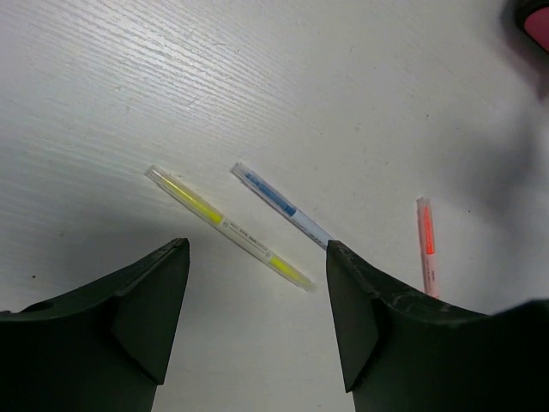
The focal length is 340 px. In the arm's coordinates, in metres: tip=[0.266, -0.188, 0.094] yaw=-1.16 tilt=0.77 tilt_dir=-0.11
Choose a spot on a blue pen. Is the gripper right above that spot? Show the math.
Blue pen: pixel (249, 176)
Going straight down, the gripper lands at: (206, 209)
Error right in the image ≈ 0.030 m
Error up in the image ≈ 0.020 m
Image right, in the arm's axes = (cos(yaw), sin(yaw)) = (cos(-1.16), sin(-1.16)) = (0.399, -0.917)
Image up, in the arm's axes = (-sin(yaw), cos(yaw)) = (0.917, 0.399)
Move = error right × image right + error up × image up = 0.030 × (0.399, -0.917) + 0.020 × (0.917, 0.399) = (0.030, -0.020) m
New position = tip + move = (0.266, -0.188) + (0.030, -0.020) = (0.296, -0.208) m
Length of the move = √(0.030² + (-0.020)²) = 0.036 m
Lined up (within 0.02 m)? 0.036 ≥ 0.02, so no
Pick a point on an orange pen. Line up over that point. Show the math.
Orange pen: pixel (424, 203)
Going straight down, the gripper lands at: (206, 209)
Error right in the image ≈ 0.194 m
Error up in the image ≈ -0.013 m
Image right, in the arm's axes = (cos(yaw), sin(yaw)) = (cos(-1.16), sin(-1.16)) = (0.399, -0.917)
Image up, in the arm's axes = (-sin(yaw), cos(yaw)) = (0.917, 0.399)
Move = error right × image right + error up × image up = 0.194 × (0.399, -0.917) + (-0.013) × (0.917, 0.399) = (0.065, -0.183) m
New position = tip + move = (0.266, -0.188) + (0.065, -0.183) = (0.331, -0.371) m
Length of the move = √(0.065² + (-0.183)²) = 0.194 m
Lined up to begin with (within 0.02 m)? 0.194 ≥ 0.02, so no
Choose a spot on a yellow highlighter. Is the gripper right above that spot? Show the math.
Yellow highlighter: pixel (168, 184)
Going straight down, the gripper lands at: (206, 209)
Error right in the image ≈ -0.022 m
Error up in the image ≈ 0.019 m
Image right, in the arm's axes = (cos(yaw), sin(yaw)) = (cos(-1.16), sin(-1.16)) = (0.399, -0.917)
Image up, in the arm's axes = (-sin(yaw), cos(yaw)) = (0.917, 0.399)
Move = error right × image right + error up × image up = -0.022 × (0.399, -0.917) + 0.019 × (0.917, 0.399) = (0.009, 0.028) m
New position = tip + move = (0.266, -0.188) + (0.009, 0.028) = (0.275, -0.160) m
Length of the move = √(0.009² + 0.028²) = 0.029 m
Lined up (within 0.02 m)? 0.029 ≥ 0.02, so no
